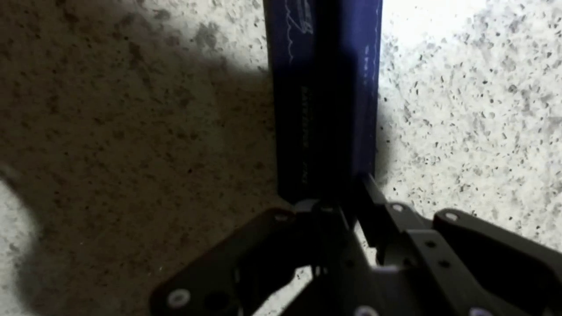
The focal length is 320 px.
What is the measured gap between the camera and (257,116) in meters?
0.20

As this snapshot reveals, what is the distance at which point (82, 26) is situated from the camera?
0.594 ft

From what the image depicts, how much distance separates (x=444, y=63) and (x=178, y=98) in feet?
0.53

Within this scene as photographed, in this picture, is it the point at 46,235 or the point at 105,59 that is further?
the point at 46,235

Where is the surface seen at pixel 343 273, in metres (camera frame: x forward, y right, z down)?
(0.084, 0.016, 0.030)

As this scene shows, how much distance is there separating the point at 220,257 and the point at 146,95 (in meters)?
0.14

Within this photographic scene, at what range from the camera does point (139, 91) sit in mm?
196

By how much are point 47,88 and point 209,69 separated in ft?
0.32

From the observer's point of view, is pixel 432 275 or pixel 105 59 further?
pixel 105 59

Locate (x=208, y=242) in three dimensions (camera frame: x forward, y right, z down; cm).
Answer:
(23.8, -5.5, 6.2)

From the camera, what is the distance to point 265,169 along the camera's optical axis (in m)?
0.22

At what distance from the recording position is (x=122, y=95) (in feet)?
0.64

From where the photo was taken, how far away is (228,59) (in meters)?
0.19

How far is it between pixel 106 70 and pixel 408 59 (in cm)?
17.8

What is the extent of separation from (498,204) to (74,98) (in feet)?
0.95

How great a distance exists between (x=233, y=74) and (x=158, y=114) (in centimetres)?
5.4

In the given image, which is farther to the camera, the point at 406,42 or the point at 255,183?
the point at 255,183

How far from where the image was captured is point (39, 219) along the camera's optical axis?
0.23 m

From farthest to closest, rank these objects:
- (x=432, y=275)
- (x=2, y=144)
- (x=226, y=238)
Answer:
(x=2, y=144) > (x=226, y=238) > (x=432, y=275)

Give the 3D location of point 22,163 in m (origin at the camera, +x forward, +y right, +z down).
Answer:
(0.210, -0.170, 0.004)

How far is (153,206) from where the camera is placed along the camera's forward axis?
22.5 centimetres

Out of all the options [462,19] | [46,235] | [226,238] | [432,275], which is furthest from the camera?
[46,235]

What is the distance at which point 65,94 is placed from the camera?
0.19 m
